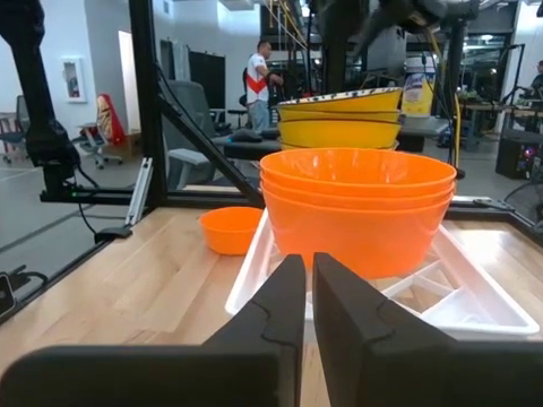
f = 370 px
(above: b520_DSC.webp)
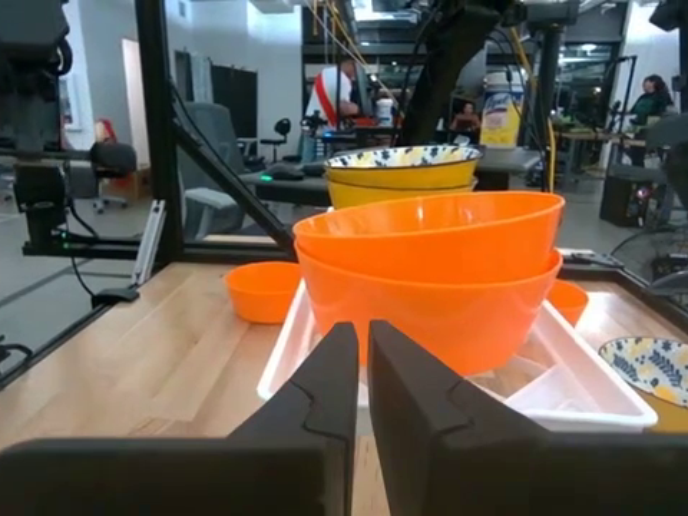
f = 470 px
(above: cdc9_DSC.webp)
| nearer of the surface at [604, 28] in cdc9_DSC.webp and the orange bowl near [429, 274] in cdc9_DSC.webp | the orange bowl near [429, 274] in cdc9_DSC.webp |
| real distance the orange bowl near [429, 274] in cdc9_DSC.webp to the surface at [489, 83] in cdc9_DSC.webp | 137 centimetres |
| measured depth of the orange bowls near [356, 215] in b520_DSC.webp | 18 centimetres |
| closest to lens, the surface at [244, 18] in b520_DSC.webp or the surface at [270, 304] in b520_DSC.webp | the surface at [270, 304] in b520_DSC.webp |
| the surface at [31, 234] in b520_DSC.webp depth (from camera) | 284 centimetres |
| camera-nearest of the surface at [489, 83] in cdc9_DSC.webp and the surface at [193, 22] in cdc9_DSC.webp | the surface at [489, 83] in cdc9_DSC.webp |
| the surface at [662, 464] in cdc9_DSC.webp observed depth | 4 centimetres |
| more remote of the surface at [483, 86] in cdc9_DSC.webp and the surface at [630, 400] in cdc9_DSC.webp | the surface at [483, 86] in cdc9_DSC.webp |
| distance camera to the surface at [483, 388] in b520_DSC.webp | 4 centimetres |
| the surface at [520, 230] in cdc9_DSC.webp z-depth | 16 centimetres |
